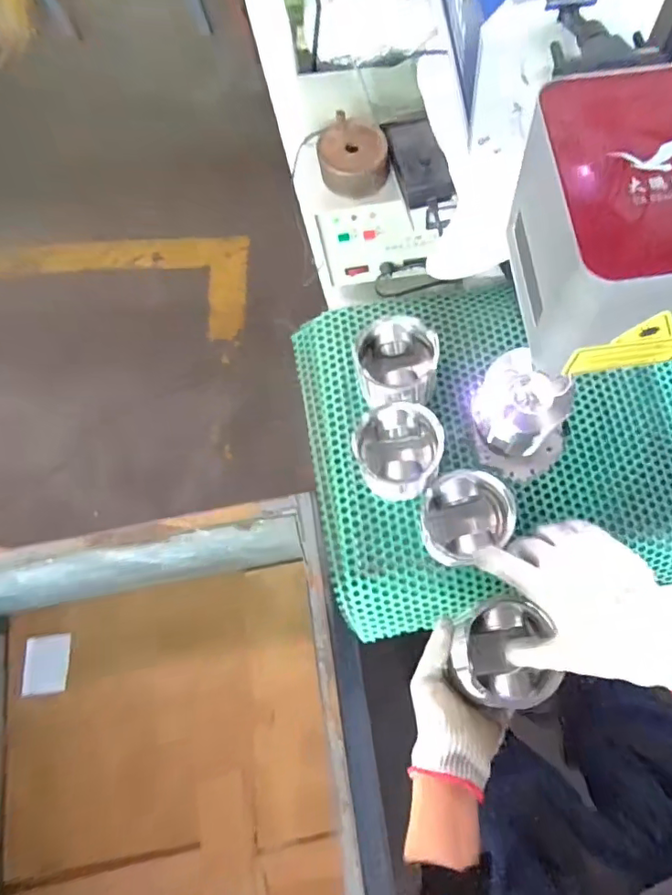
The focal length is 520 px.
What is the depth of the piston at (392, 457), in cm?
58.0
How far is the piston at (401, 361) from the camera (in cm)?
60.6
